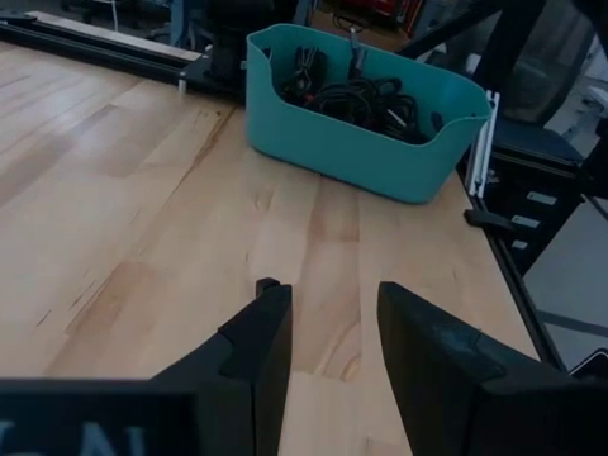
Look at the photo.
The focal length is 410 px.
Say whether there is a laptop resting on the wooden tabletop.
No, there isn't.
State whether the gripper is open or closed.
Open.
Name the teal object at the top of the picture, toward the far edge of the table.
A bin holding black cables.
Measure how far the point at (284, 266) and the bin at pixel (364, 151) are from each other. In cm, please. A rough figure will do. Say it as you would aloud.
eighteen centimetres
